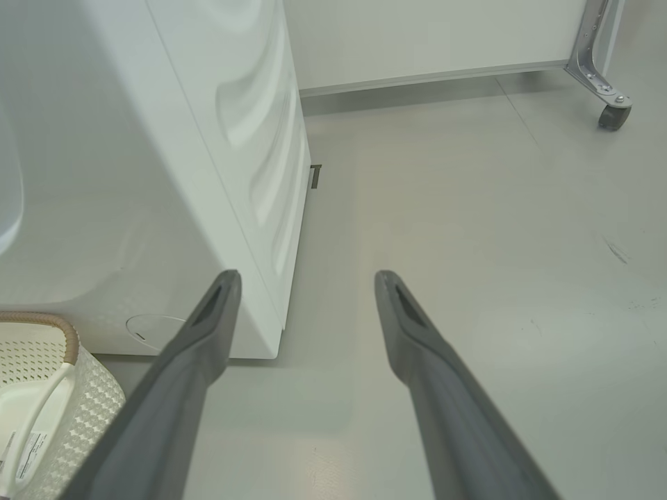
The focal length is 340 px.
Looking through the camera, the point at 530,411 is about 39.0cm away.
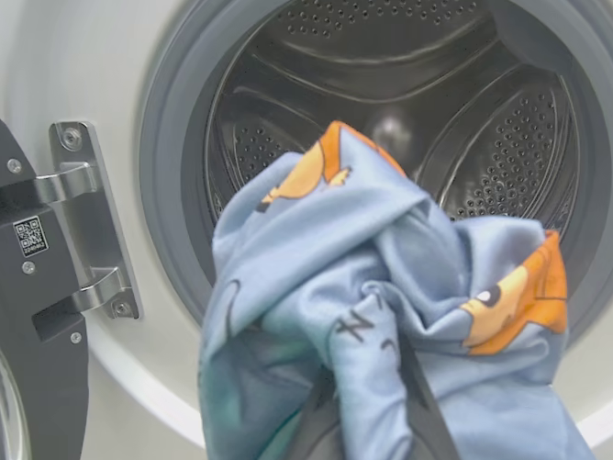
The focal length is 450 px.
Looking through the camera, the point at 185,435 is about 37.8cm away.
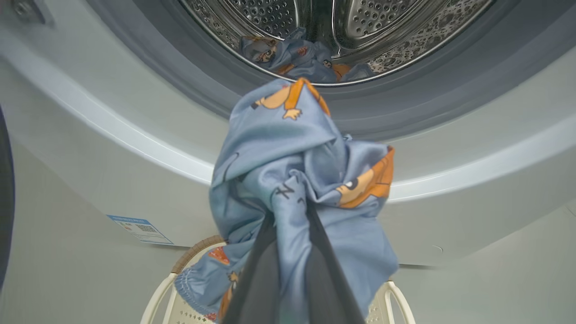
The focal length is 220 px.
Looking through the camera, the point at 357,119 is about 20.9cm away.
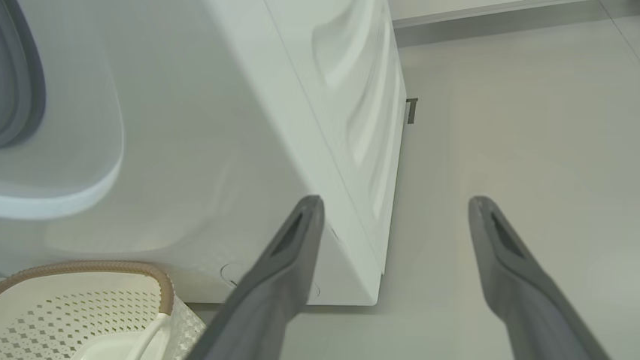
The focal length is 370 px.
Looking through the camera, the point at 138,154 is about 30.7cm away.
